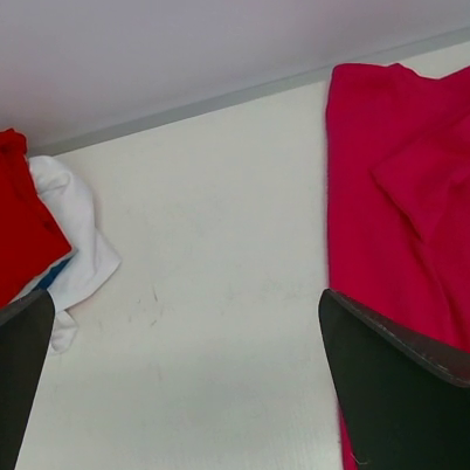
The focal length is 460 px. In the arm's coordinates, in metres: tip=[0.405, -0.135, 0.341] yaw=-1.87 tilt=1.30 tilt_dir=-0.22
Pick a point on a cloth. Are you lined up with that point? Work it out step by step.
Cloth: at (437, 237)
Spot straight below the gripper: (289, 394)
Gap right in the picture ≈ 0.154 m
Gap up in the picture ≈ 0.136 m
Picture right, in the arm's axes = (cos(yaw), sin(yaw)) = (cos(-1.87), sin(-1.87)) = (-0.295, -0.956)
Picture up, in the arm's axes = (-sin(yaw), cos(yaw)) = (0.956, -0.295)
Move = gap right × picture right + gap up × picture up = 0.154 × (-0.295, -0.956) + 0.136 × (0.956, -0.295) = (0.085, -0.187) m
Goal = tip + move = (0.405, -0.135) + (0.085, -0.187) = (0.490, -0.322) m
Distance to move = √(0.085² + (-0.187)²) = 0.205 m
Lined up (within 0.02 m)? 0.205 ≥ 0.02, so no
